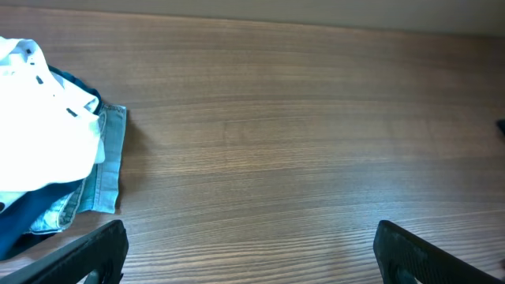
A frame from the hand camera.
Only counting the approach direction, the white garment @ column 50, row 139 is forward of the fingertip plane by 20.3 centimeters.
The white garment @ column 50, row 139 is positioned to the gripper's left.
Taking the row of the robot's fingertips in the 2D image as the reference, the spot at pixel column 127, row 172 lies above it.
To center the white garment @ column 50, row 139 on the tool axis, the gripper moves 24.3 centimeters to the left and 5.8 centimeters down.
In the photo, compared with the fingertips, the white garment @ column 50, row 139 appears higher.
